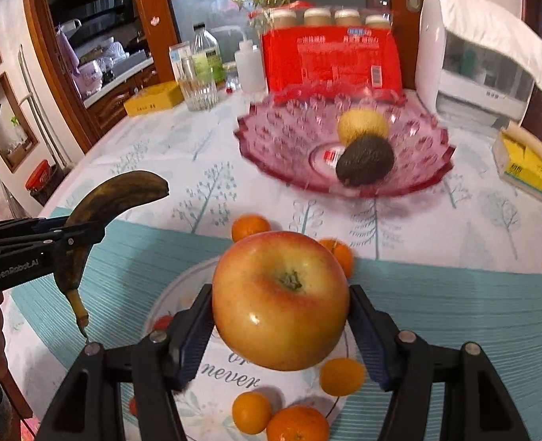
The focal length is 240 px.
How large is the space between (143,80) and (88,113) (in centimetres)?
52.9

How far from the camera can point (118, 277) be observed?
252mm

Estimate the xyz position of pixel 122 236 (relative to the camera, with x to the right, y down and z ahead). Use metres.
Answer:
(-0.208, 0.021, 0.293)

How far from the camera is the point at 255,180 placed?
0.320m

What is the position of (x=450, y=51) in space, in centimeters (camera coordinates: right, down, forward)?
(30.7, -29.9, 25.3)

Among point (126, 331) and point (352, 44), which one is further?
point (352, 44)

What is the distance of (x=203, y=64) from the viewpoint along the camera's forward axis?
503mm

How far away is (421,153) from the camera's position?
0.262 m

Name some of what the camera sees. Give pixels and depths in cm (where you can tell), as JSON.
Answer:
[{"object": "pink glass bowl", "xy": [281, 142]}, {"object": "yellow box", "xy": [154, 98], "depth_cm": 53.3}, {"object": "cloth", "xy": [492, 23]}, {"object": "yellow tissue pack", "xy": [527, 166]}, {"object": "yellow fruit", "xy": [362, 122], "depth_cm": 27.7}, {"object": "avocado", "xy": [364, 160], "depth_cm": 25.4}]

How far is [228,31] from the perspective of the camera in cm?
47.0

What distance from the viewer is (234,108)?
0.476m

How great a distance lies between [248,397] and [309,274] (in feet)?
0.405

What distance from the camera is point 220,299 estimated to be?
0.310 ft

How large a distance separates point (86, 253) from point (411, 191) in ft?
0.951

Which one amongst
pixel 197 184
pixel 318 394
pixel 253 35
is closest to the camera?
pixel 318 394

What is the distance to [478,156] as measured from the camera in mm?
303

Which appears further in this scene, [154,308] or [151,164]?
[151,164]

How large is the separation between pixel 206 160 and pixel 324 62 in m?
0.288
